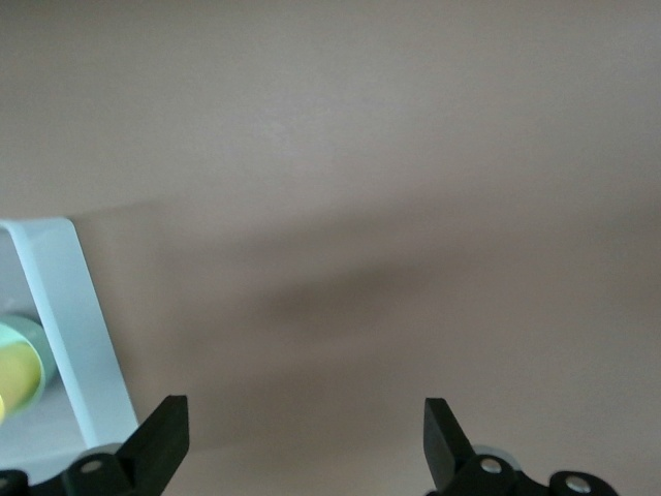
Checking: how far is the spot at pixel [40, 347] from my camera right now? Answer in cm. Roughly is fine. 45 cm
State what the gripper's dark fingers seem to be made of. Black plastic or metal
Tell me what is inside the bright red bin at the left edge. The bin at the left edge is pale blue, not red, and it holds a rounded green and yellow item.
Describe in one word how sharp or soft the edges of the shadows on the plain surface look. Soft
